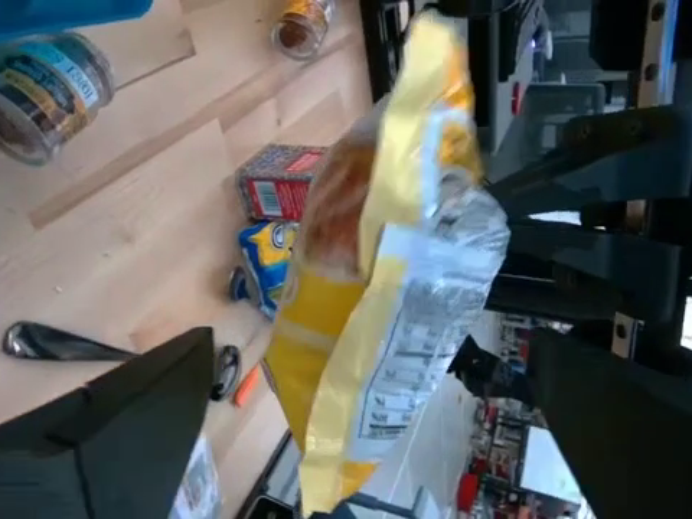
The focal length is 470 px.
### Which horizontal and vertical shift centers the end effector on the spice jar seen at (30, 101)?
Just 134 mm to the left and 53 mm up.

### I'd like the distance from the camera to the spice jar seen at (30, 101).
The depth is 191 mm.

